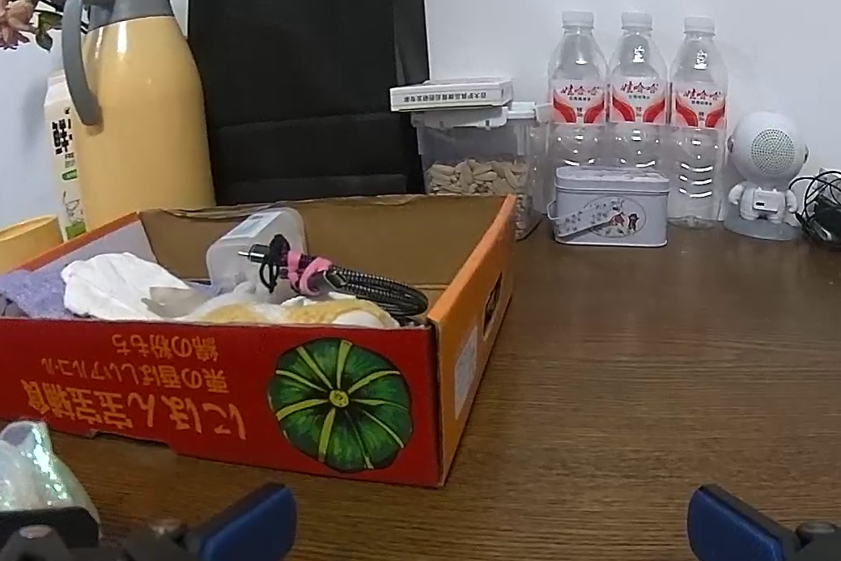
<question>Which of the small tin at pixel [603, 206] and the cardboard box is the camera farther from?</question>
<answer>The small tin.</answer>
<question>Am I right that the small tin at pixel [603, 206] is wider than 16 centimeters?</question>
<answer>No.</answer>
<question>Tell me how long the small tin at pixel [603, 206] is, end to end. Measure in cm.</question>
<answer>10 centimeters.</answer>
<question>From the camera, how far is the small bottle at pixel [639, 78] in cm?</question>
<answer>56 centimeters.</answer>
